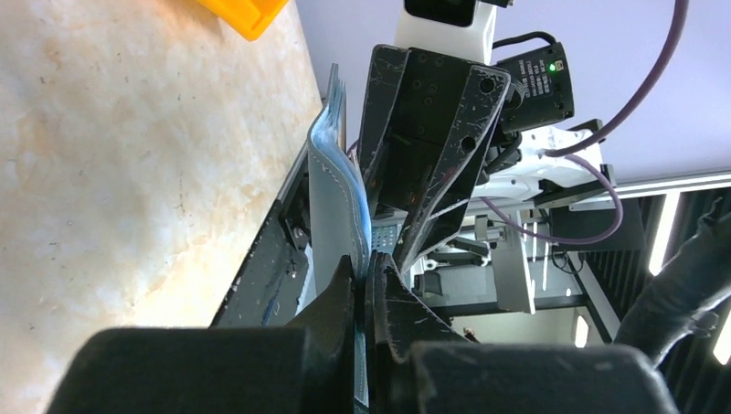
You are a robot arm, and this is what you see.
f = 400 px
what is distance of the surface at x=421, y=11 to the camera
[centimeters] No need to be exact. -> Estimated at 23 cm.
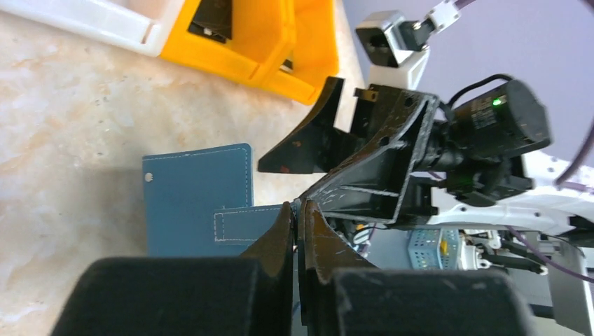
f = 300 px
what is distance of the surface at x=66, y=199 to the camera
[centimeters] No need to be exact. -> Estimated at 22 cm.
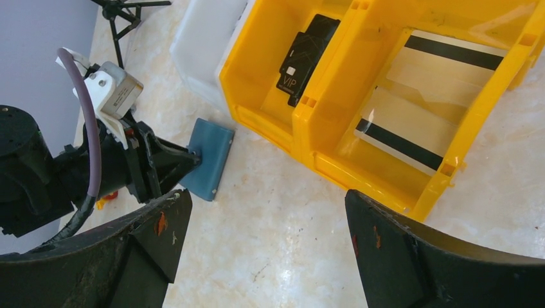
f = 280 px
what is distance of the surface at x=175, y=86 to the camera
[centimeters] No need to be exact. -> Estimated at 49 cm.
